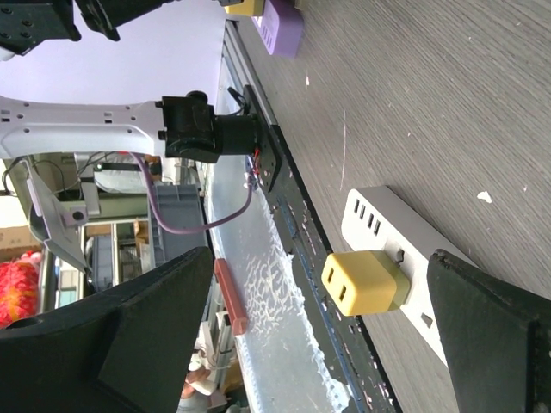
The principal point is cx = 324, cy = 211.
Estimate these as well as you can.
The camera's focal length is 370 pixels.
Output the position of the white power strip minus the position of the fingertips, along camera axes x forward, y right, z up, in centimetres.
(11.9, 4.6, 0.6)
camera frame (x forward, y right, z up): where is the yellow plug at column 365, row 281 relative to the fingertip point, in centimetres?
(8.2, 2.8, -2.6)
